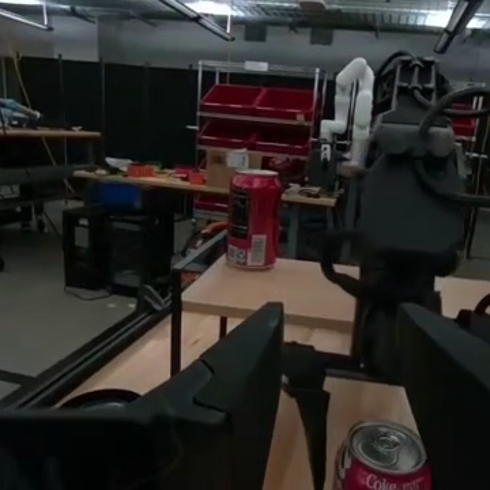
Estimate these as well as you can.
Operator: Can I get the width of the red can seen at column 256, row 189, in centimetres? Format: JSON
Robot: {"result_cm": 6.1}
